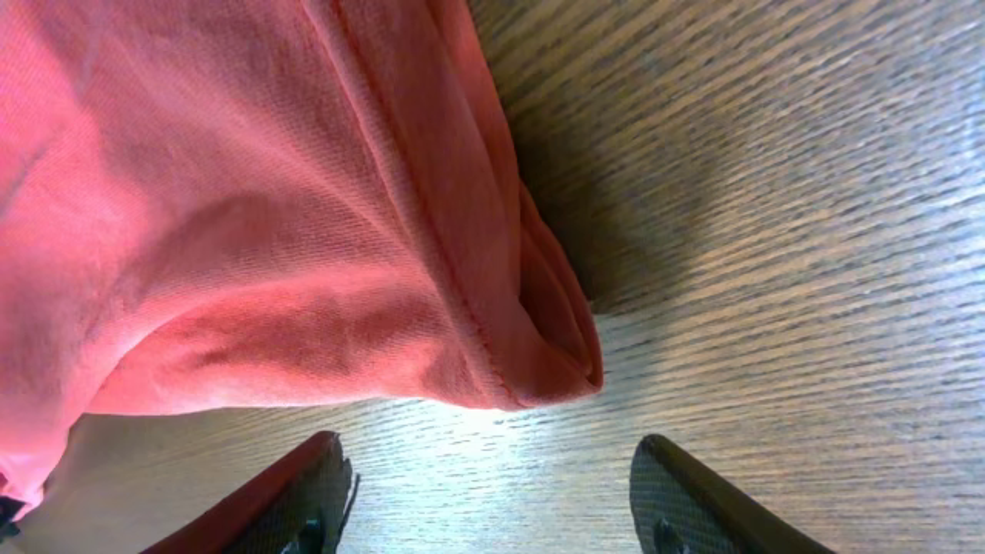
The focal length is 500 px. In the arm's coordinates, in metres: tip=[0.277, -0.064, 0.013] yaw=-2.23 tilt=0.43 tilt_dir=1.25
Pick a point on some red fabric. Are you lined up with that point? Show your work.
Red fabric: at (279, 246)
Where the gripper would land: (531, 373)
Gap right in the picture ≈ -0.053 m
Gap up in the picture ≈ 0.029 m
Picture right, in the arm's axes = (cos(yaw), sin(yaw)) = (cos(-2.23), sin(-2.23)) = (-0.612, -0.790)
Picture up, in the arm's axes = (-sin(yaw), cos(yaw)) = (0.790, -0.612)
Move = gap right × picture right + gap up × picture up = -0.053 × (-0.612, -0.790) + 0.029 × (0.790, -0.612) = (0.055, 0.024) m
Goal = tip + move = (0.277, -0.064) + (0.055, 0.024) = (0.332, -0.040) m
Length of the move = √(0.055² + 0.024²) = 0.060 m
Lined up (within 0.02 m)? 0.060 ≥ 0.02, so no
